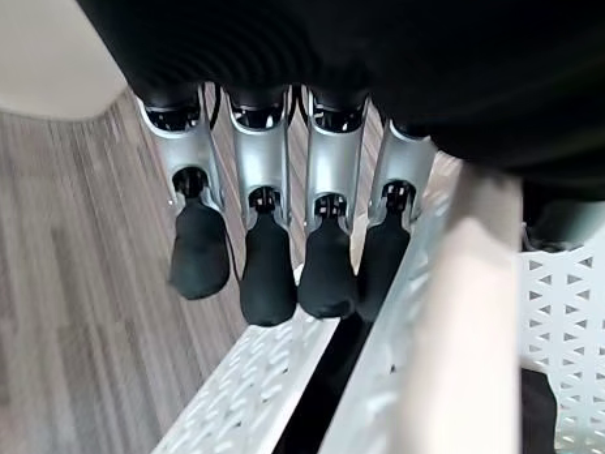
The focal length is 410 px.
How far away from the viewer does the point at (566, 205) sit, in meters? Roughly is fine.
0.08 m
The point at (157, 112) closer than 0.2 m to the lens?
yes
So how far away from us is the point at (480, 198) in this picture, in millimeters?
79 mm
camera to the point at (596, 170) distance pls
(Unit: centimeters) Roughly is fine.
7 cm
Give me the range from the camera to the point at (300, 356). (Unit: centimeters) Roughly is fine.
14 cm
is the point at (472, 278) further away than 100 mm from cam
no
